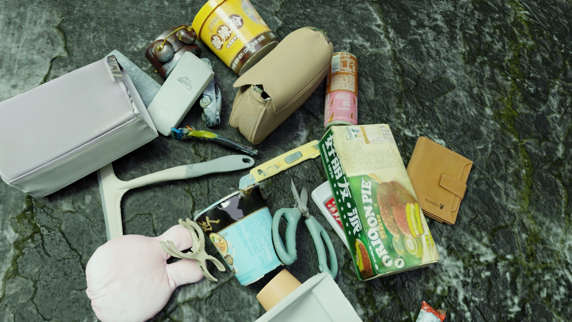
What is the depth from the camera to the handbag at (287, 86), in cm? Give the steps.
Edges: (230, 125), (328, 37)
Physical span parallel to the image plane ≈ 21.4 cm
Apparent span = √((328 - 230)² + (125 - 37)²) = 132 px
Focal length ≈ 410 px
Depth = focal length · physical span / apparent span = 410 · 21.4 / 132 = 66.5 cm
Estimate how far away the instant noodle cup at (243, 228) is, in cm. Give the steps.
Edges: (222, 198), (270, 272)
Physical span parallel to the image plane ≈ 12.8 cm
Apparent span = √((270 - 222)² + (272 - 198)²) = 88 px
Depth = focal length · physical span / apparent span = 410 · 12.8 / 88 = 59.6 cm
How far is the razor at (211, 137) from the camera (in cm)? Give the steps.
Edges: (171, 131), (257, 151)
Physical span parallel to the image plane ≈ 14.3 cm
Apparent span = √((257 - 171)² + (151 - 131)²) = 88 px
Depth = focal length · physical span / apparent span = 410 · 14.3 / 88 = 66.6 cm
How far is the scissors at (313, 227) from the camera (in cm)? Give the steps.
Edges: (291, 181), (336, 275)
Physical span parallel to the image plane ≈ 16.0 cm
Apparent span = √((336 - 291)² + (275 - 181)²) = 104 px
Depth = focal length · physical span / apparent span = 410 · 16.0 / 104 = 63.1 cm
